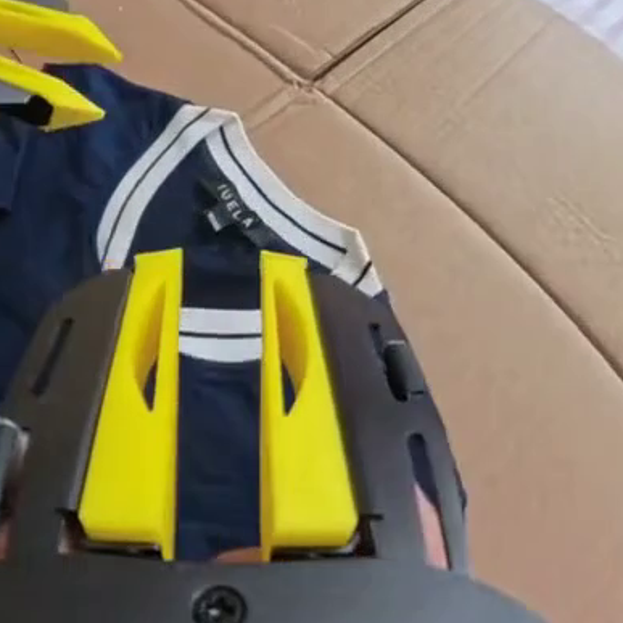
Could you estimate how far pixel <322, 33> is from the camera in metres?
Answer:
about 0.400 m
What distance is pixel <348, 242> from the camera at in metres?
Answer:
about 0.330 m
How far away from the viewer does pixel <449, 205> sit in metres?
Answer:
about 0.350 m
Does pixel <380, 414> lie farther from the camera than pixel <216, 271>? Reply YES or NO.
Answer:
NO
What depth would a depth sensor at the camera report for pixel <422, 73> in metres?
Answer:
about 0.384 m
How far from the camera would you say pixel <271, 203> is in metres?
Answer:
about 0.339 m
